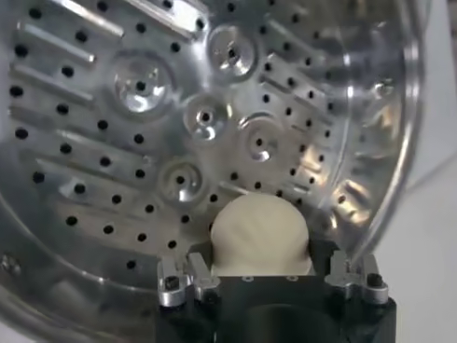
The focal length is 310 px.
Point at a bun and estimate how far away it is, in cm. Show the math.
Location: (258, 235)
Edges: (211, 234), (308, 234)
Apparent span = 308 - 211 = 97 px
Physical span ≈ 7.2 cm
Depth = focal length * physical span / apparent span = 310 * 7.2 / 97 = 23.0 cm
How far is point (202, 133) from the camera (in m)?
0.231
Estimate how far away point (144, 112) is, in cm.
21.0
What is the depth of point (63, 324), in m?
0.167
